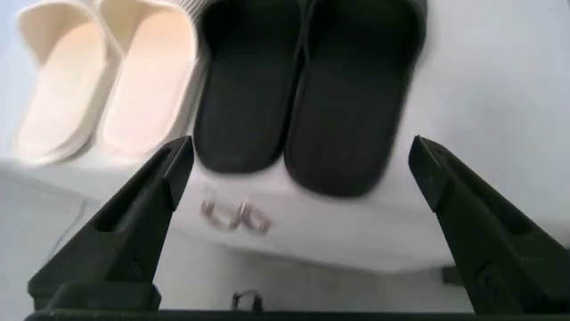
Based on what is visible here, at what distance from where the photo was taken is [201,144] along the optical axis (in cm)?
26.8

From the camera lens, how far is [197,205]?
348 millimetres

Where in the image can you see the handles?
[233, 214]

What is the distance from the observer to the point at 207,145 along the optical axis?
0.266m

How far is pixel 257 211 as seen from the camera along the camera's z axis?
1.127ft

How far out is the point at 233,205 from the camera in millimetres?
332

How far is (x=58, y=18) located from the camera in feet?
1.028

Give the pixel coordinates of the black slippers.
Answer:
(303, 80)

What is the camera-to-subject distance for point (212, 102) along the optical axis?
11.09 inches

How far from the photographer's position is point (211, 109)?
27.9 cm
